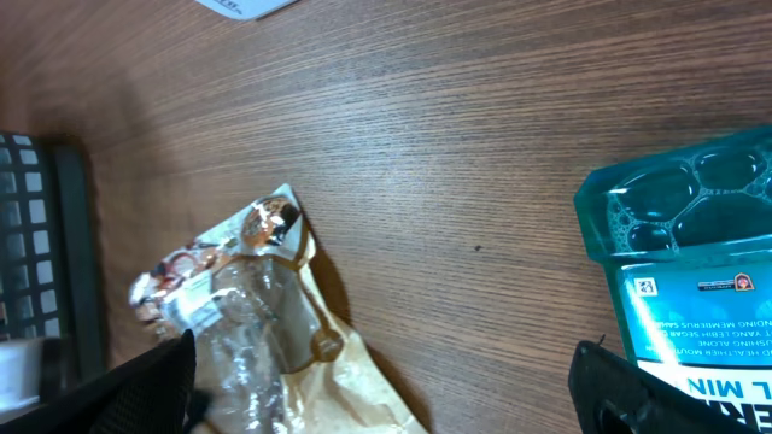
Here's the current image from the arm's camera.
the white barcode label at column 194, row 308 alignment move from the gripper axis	left by 12.6 centimetres and down by 9.3 centimetres
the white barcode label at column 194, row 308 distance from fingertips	20.8 centimetres
